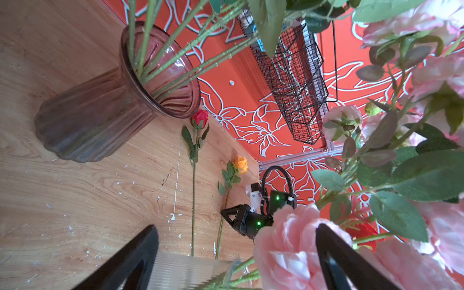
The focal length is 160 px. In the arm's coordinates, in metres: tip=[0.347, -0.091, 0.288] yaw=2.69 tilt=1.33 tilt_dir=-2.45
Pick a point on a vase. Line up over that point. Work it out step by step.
Vase: at (87, 120)
Spot straight below the gripper: (46, 251)
Error right in the picture ≈ -0.054 m, after correcting for the viewing angle (in raw pixels, the point is right of the landing spot)
Error up in the picture ≈ 0.117 m
Picture right, in the arm's axes = (cos(yaw), sin(yaw)) = (cos(2.69), sin(2.69)) = (-0.900, 0.436)
Picture up, in the arm's axes = (-sin(yaw), cos(yaw)) = (-0.436, -0.900)
Move = error right × picture right + error up × picture up = -0.054 × (-0.900, 0.436) + 0.117 × (-0.436, -0.900) = (-0.002, -0.129) m
Target = tip + move = (0.347, -0.091) + (-0.002, -0.129) = (0.345, -0.220) m
Distance to move = √((-0.002)² + (-0.129)²) = 0.129 m
Lined up before moving (within 0.02 m)? 0.129 ≥ 0.02, so no
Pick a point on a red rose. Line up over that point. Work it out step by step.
Red rose: at (200, 117)
Spot straight below the gripper: (46, 251)
Error right in the picture ≈ 0.178 m
Error up in the picture ≈ 0.330 m
Picture right, in the arm's axes = (cos(yaw), sin(yaw)) = (cos(2.69), sin(2.69)) = (-0.900, 0.436)
Picture up, in the arm's axes = (-sin(yaw), cos(yaw)) = (-0.436, -0.900)
Move = error right × picture right + error up × picture up = 0.178 × (-0.900, 0.436) + 0.330 × (-0.436, -0.900) = (-0.304, -0.219) m
Target = tip + move = (0.347, -0.091) + (-0.304, -0.219) = (0.043, -0.310) m
Distance to move = √((-0.304)² + (-0.219)²) = 0.375 m
Lined up before moving (within 0.02 m)? 0.375 ≥ 0.02, so no
